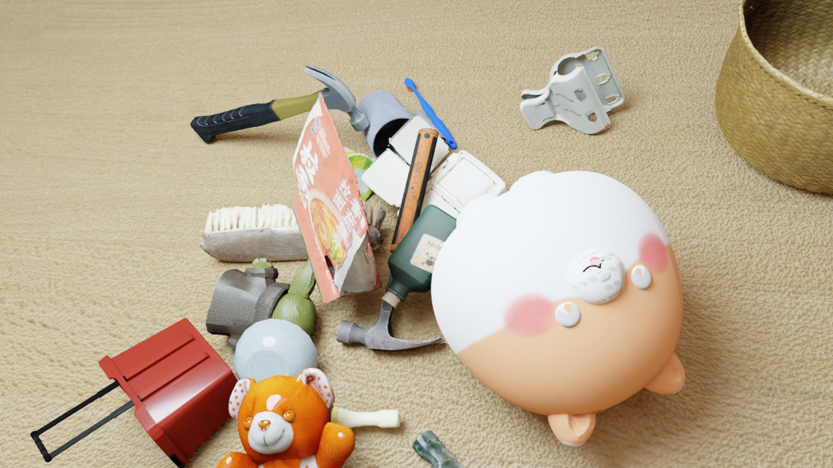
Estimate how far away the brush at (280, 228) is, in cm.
86.5
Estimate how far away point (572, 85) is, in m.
0.861
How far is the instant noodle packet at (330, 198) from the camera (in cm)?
69.7
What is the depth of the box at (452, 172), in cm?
86.2
